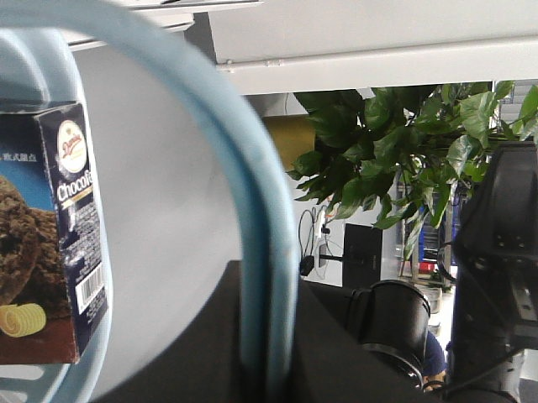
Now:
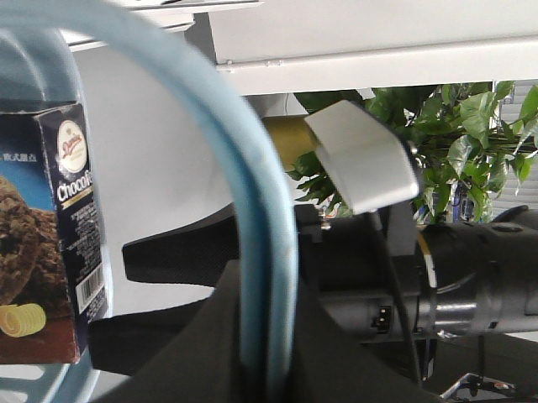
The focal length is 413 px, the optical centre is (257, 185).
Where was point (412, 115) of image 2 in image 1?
[412, 115]
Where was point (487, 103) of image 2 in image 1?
[487, 103]
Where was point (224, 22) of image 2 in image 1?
[223, 21]
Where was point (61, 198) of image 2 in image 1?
moved
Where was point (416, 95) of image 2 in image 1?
[416, 95]
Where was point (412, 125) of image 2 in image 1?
[412, 125]
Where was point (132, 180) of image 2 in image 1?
[132, 180]
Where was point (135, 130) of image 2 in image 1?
[135, 130]
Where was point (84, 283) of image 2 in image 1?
moved
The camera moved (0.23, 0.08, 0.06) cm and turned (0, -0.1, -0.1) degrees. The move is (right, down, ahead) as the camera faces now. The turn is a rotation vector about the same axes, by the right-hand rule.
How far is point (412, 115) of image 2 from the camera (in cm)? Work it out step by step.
Same point in image 1: (412, 115)
Lens distortion: small
Corrected for the turn = (412, 115) rotated by (0, 0.1, 0.1) degrees = (413, 115)
Parallax in x = 413 - 412 = 1 px, too small to triangulate
Depth: about 159.1 cm
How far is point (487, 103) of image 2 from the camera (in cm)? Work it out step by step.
Same point in image 1: (487, 103)
Lens distortion: small
Corrected for the turn = (487, 103) rotated by (0, 0.1, 0.1) degrees = (488, 103)
Parallax in x = 488 - 487 = 1 px, too small to triangulate
Depth: about 137.1 cm
